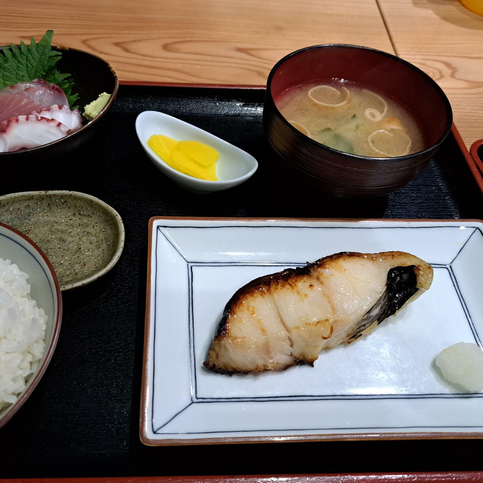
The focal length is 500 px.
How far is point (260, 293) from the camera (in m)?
0.267
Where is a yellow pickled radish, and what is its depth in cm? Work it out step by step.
Pixel: (186, 156)
Endpoints: (148, 139), (214, 168)
Apparent span = √((214 − 148)² + (168 − 139)²) = 72 px
Physical span ≈ 4.9 cm
Depth = focal length × physical span ÷ apparent span = 500 × 4.9 ÷ 72 = 34.0 cm
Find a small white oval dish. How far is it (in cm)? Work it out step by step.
Pixel: (182, 131)
Endpoints: (135, 122), (247, 179)
Apparent span = √((247 − 135)² + (179 − 122)²) = 126 px
Physical span ≈ 8.7 cm
Depth = focal length × physical span ÷ apparent span = 500 × 8.7 ÷ 126 = 34.5 cm
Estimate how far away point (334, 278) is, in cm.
27.1
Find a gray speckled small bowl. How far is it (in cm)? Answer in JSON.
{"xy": [62, 230], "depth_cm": 31.0}
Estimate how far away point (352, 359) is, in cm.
27.3
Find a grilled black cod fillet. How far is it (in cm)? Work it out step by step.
Pixel: (312, 309)
Endpoints: (204, 362), (426, 263)
Apparent span = √((426 − 204)² + (362 − 263)²) = 243 px
Physical span ≈ 12.8 cm
Depth = focal length × physical span ÷ apparent span = 500 × 12.8 ÷ 243 = 26.3 cm
